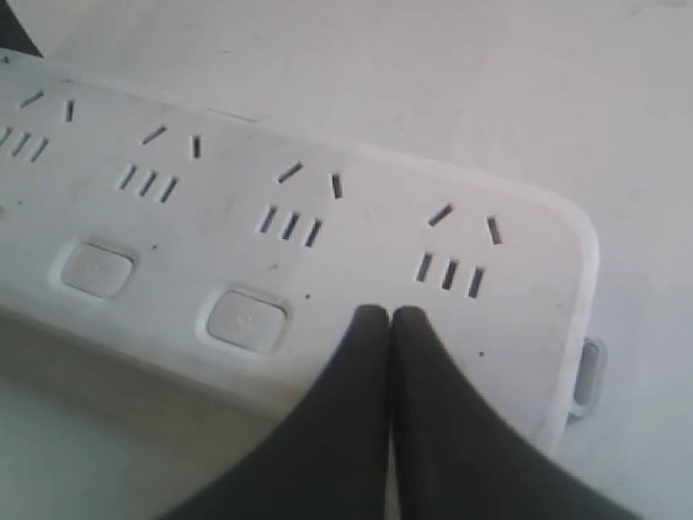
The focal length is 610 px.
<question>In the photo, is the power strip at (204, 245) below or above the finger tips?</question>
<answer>above</answer>
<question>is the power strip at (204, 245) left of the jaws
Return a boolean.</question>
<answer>true</answer>
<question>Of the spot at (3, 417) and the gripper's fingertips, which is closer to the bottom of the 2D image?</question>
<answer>the spot at (3, 417)</answer>
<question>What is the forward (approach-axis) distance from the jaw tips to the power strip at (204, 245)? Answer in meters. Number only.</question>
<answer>0.022</answer>
